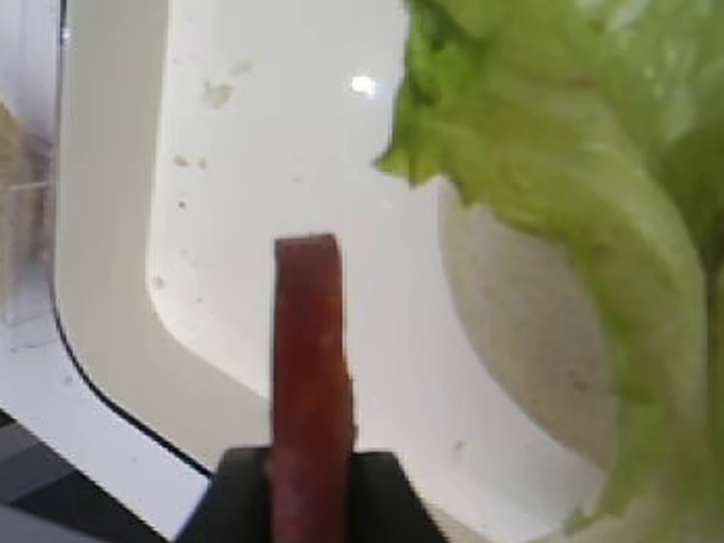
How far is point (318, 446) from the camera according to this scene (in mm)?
103

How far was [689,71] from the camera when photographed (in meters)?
0.13

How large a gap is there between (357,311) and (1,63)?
5.22 inches

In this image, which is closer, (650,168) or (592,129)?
(650,168)

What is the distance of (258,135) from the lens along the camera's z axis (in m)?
0.23

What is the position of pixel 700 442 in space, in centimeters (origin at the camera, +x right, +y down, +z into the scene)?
(5.0, 2.5, 15.4)

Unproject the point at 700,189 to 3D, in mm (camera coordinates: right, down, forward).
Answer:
(44, -11, 136)

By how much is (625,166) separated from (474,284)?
0.04 m

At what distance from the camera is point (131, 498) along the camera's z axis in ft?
1.01

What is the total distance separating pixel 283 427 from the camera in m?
0.10

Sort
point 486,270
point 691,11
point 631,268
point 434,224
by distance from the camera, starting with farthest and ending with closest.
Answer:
point 434,224 → point 486,270 → point 631,268 → point 691,11

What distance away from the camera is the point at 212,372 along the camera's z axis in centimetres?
26.4

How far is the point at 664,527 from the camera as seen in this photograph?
0.17 meters

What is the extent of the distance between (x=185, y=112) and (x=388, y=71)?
6.2 centimetres

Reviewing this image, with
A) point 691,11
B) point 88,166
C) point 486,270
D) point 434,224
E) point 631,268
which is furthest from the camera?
point 88,166

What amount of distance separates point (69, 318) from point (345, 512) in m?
0.17

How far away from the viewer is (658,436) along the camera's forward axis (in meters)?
0.17

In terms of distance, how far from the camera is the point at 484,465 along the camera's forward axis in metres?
0.22

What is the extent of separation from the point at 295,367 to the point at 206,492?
0.02 metres

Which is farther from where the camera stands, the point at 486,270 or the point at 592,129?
the point at 486,270

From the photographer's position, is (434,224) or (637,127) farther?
(434,224)

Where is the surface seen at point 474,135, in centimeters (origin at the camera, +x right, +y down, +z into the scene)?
(1.7, -2.1, 15.8)

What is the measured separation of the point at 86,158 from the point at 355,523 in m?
0.17
